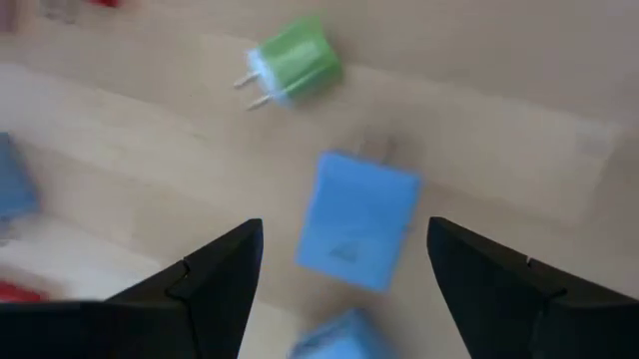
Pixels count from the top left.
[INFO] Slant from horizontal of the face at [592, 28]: 0 deg
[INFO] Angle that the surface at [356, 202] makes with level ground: 4 deg
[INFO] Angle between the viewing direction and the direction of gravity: 16 deg
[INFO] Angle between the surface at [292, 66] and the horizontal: 16 deg
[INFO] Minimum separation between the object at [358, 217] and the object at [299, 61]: 0.028 m
